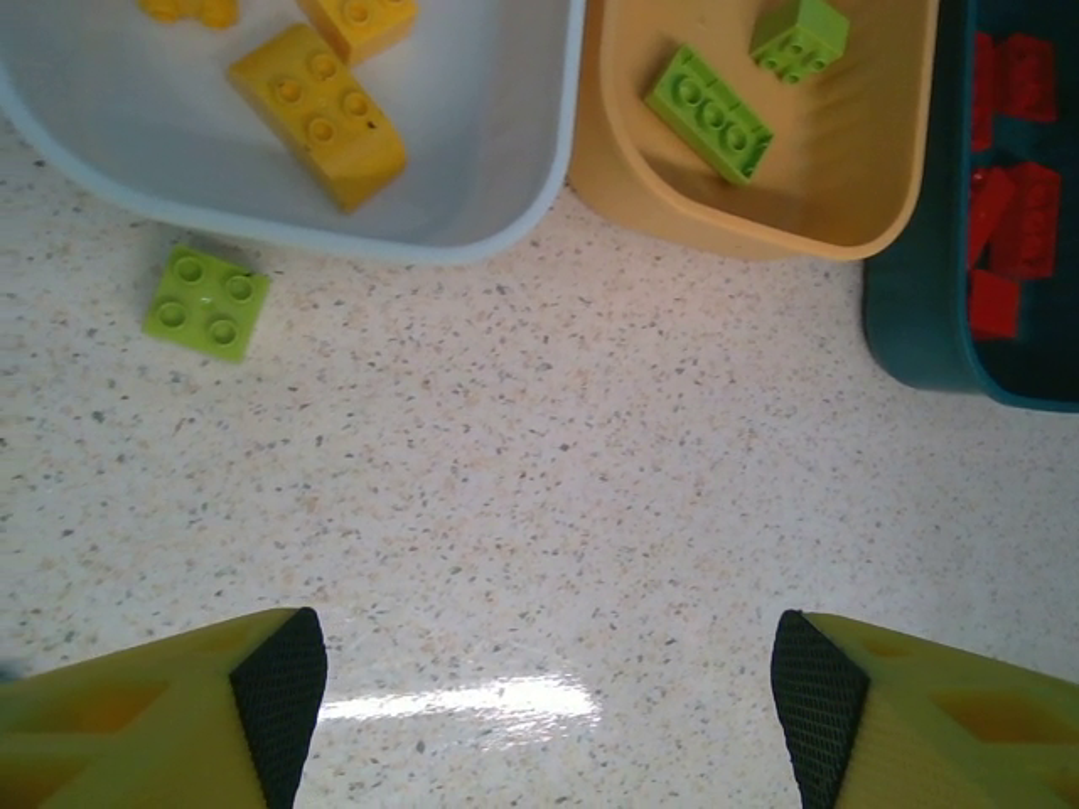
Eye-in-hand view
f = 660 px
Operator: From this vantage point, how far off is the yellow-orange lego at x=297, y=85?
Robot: approx. 22.5 cm
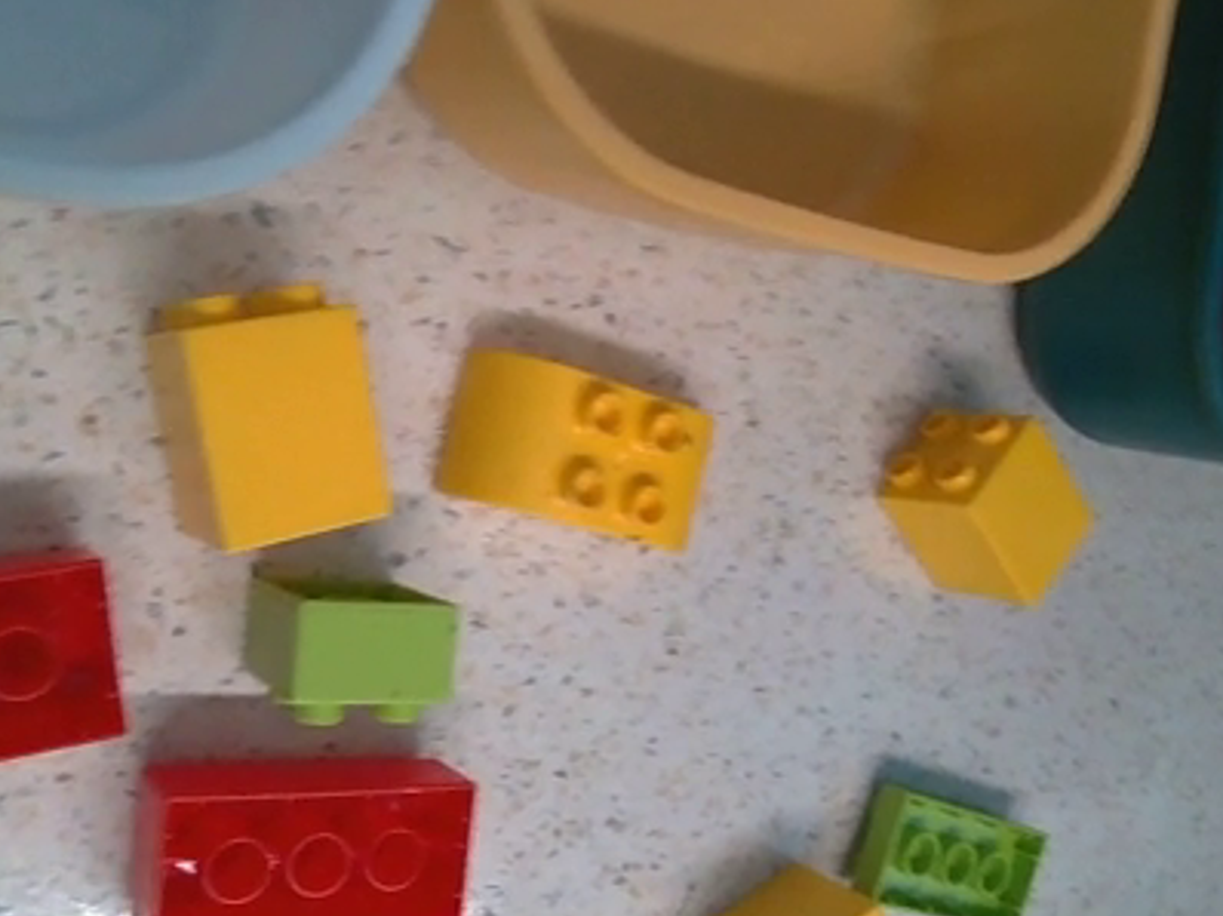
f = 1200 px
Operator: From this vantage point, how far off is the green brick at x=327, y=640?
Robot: approx. 21.4 cm
